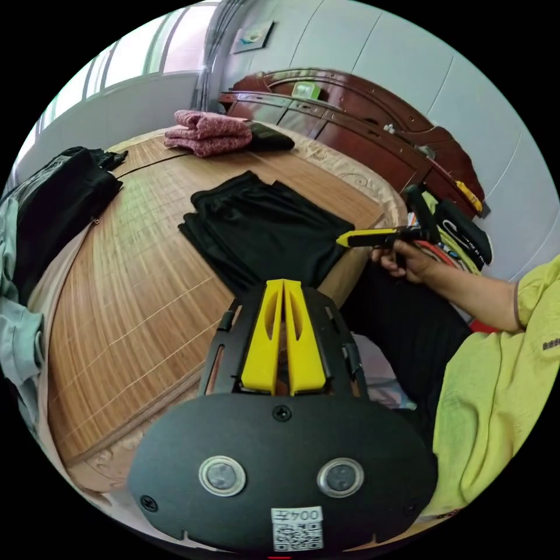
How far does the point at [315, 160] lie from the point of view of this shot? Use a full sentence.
The range from the camera to the point at [315, 160] is 71.7 centimeters.
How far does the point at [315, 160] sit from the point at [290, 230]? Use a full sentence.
The real-world distance between the point at [290, 230] and the point at [315, 160] is approximately 68.0 centimeters.
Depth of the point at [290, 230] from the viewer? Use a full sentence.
From where the picture was taken, the point at [290, 230] is about 34.1 centimeters away.
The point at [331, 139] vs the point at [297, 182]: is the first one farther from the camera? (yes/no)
yes
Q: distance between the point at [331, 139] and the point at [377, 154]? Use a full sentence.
As the crow flies, the point at [331, 139] to the point at [377, 154] is 29.1 centimeters.
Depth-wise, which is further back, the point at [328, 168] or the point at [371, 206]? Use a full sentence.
Between the point at [371, 206] and the point at [328, 168], the one that lies farther from the camera is the point at [328, 168].
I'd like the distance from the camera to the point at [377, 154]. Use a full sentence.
The camera's distance to the point at [377, 154] comes out to 62.1 centimeters.
